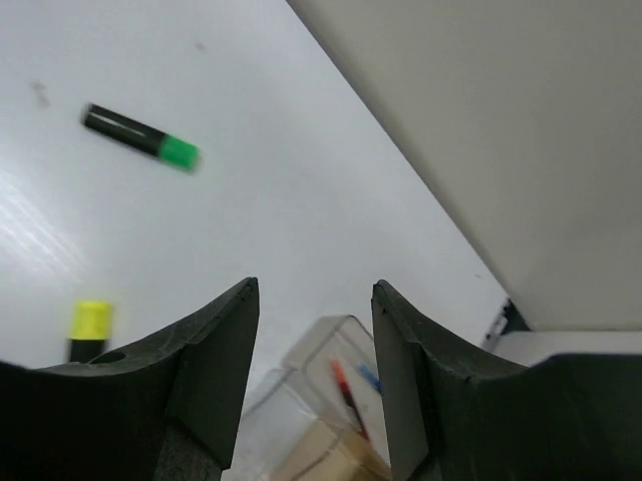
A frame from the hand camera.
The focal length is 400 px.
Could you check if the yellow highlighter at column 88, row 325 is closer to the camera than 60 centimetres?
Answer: yes
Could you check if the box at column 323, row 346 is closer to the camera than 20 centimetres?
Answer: no
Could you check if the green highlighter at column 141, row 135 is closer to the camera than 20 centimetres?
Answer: no
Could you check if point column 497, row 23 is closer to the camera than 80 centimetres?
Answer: yes
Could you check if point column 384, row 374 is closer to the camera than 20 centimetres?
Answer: yes
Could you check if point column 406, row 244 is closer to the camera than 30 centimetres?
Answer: no
